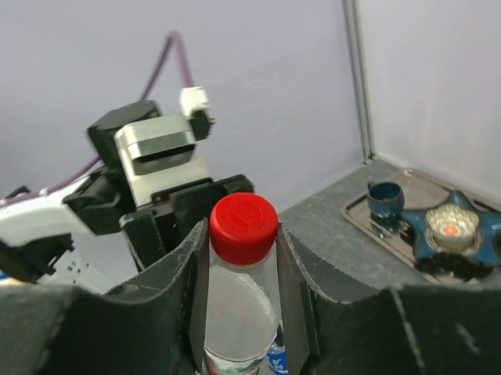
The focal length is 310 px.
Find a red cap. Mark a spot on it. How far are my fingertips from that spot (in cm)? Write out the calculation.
Where the fingertips would meet: at (245, 230), depth: about 14.9 cm
Red cap: at (244, 219), depth: about 13.9 cm
Forward = object depth - fingertip depth = 13.9 - 14.9 = -1.0 cm
Right of the fingertips: about 0.0 cm
Down from the fingertips: about -0.7 cm
Straight-line distance = sqrt(forward^2 + right^2 + down^2) = sqrt((-1.0)^2 + 0.0^2 + (-0.7)^2) = 1.2 cm
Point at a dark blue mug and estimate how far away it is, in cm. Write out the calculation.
Location: (385, 195)
Opposite edges: (385, 218), (386, 182)
Size in the image = sqrt((386 - 385)^2 + (218 - 182)^2) = 36 px
Physical size: about 9.2 cm
Depth = focal length * physical size / size in the image = 310 * 9.2 / 36 = 79.2 cm
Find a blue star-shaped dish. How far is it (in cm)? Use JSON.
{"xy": [486, 255], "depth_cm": 57.8}
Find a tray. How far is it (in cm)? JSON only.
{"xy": [425, 191], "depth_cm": 78.6}
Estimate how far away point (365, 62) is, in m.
0.845
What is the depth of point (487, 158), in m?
0.657
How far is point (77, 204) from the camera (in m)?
0.323
